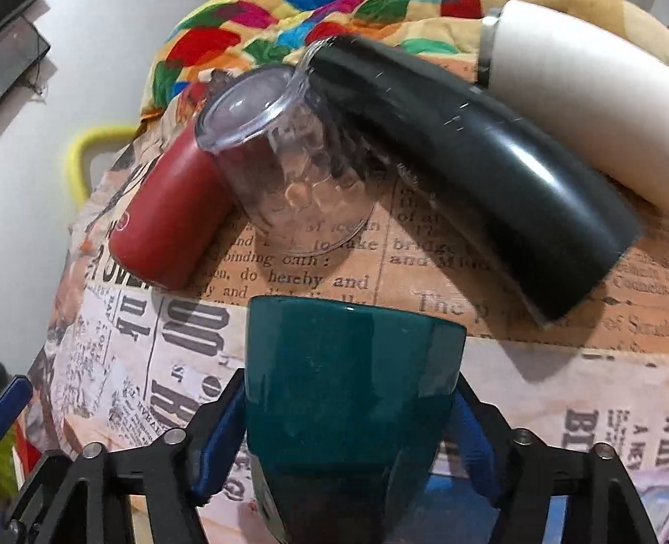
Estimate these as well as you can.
* **camera-to-newsprint-patterned cloth near (529, 392) distance:** 10.7 centimetres
